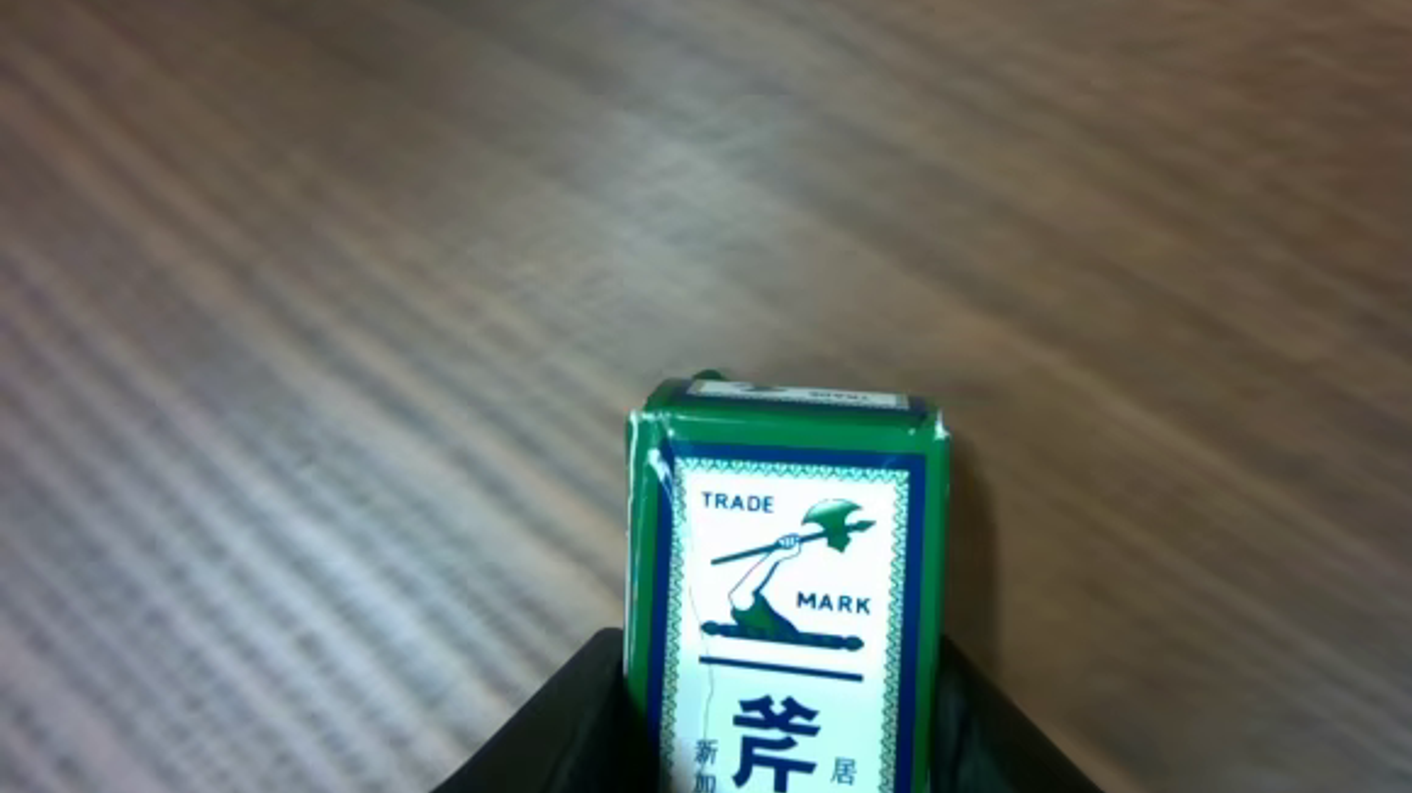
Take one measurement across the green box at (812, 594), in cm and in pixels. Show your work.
Real size ≈ 3.1 cm
Opposite edges: (629, 592), (941, 596)
Size in pixels = √((941 - 629)² + (596 - 592)²) = 312 px
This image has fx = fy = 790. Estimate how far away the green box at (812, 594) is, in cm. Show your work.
Depth = focal length × real size / size in pixels = 790 × 3.1 / 312 = 7.8 cm
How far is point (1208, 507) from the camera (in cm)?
9.6
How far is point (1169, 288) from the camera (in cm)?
9.9
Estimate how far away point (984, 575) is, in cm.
10.0
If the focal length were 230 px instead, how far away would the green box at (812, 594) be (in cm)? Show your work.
Depth = focal length × real size / size in pixels = 230 × 3.1 / 312 = 2.3 cm
